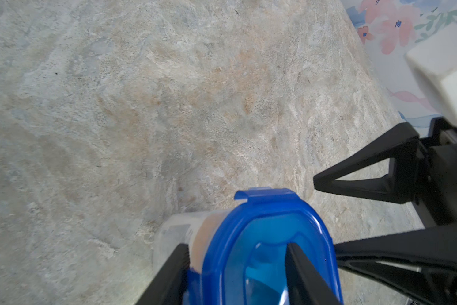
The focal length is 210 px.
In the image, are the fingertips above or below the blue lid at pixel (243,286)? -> above
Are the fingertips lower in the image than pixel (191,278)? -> no
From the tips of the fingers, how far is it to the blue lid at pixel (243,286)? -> 0.013 m
